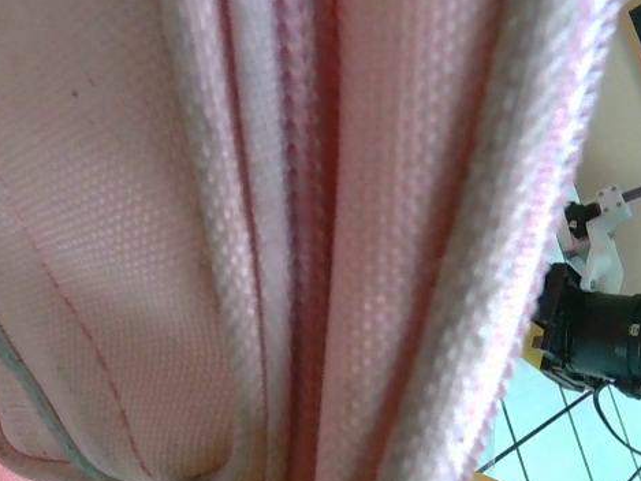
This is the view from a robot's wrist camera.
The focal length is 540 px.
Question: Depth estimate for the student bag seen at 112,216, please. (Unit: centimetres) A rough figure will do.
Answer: It's roughly 6 cm from the lens.

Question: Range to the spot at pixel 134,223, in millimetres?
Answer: Approximately 63 mm.

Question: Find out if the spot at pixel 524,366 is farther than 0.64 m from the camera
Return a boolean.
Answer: False

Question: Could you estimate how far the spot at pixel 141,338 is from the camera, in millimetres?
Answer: The depth is 71 mm.

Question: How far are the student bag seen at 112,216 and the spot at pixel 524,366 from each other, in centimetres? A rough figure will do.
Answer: They're about 47 cm apart.

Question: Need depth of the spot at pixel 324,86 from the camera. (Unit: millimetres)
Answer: It's 52 mm away.

